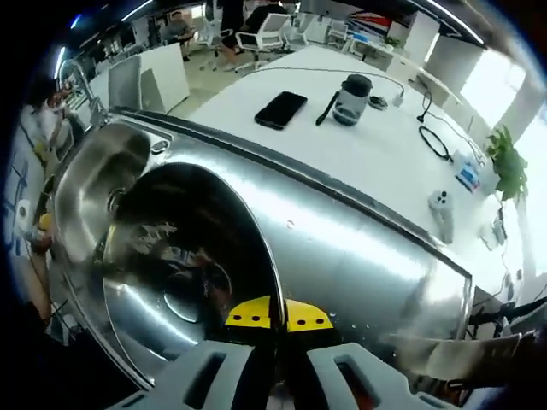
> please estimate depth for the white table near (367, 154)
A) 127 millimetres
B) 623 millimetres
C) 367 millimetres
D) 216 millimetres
C)
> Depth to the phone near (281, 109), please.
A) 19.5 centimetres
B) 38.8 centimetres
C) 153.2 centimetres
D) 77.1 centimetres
B)
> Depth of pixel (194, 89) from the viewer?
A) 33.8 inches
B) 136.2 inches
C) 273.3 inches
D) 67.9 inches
D)
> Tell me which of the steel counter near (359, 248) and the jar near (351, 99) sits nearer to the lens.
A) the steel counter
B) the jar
A)
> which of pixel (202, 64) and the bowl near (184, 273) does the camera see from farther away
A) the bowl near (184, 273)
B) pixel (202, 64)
B)
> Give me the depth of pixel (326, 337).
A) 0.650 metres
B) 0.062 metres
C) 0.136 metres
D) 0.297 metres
B)
